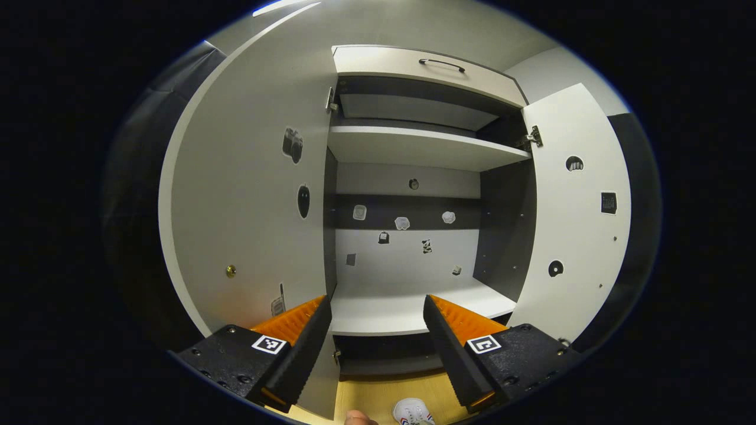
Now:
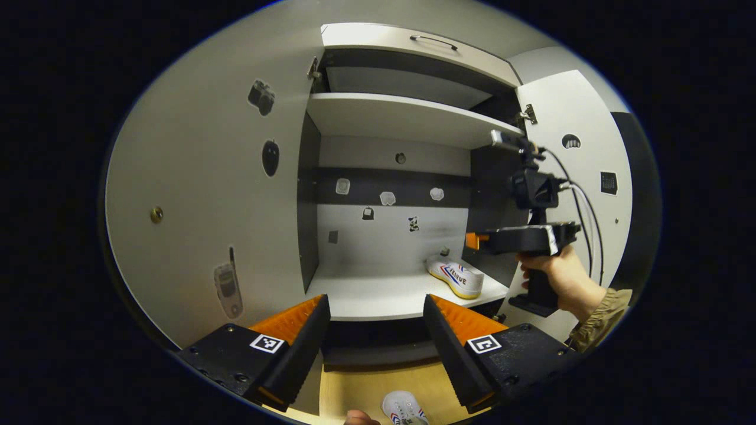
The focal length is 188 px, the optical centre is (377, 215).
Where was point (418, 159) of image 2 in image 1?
[430, 183]
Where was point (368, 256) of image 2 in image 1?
[384, 277]
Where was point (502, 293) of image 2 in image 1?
[511, 307]
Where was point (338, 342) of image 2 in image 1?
[353, 354]
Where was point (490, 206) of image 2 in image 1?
[499, 227]
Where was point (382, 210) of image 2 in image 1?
[397, 234]
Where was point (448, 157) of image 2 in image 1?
[458, 181]
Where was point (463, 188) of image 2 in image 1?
[473, 210]
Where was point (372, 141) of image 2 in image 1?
[387, 168]
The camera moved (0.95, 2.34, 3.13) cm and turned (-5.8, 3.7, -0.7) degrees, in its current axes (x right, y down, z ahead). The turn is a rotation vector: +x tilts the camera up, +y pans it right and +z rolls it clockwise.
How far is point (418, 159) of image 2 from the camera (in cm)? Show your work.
Match in image 1: (430, 183)
Lens distortion: too large to triangulate
Depth by eye ≈ 54.1 cm
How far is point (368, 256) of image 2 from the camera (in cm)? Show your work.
Match in image 1: (384, 277)
Lens distortion: too large to triangulate
Depth by eye ≈ 60.1 cm
